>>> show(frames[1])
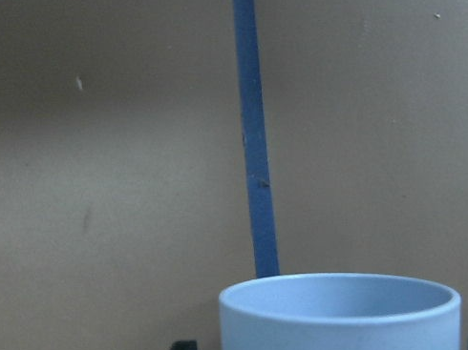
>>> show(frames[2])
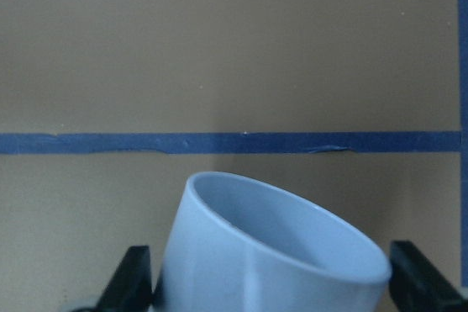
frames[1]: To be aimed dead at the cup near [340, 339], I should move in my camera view up.
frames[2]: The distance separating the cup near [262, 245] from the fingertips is four centimetres.
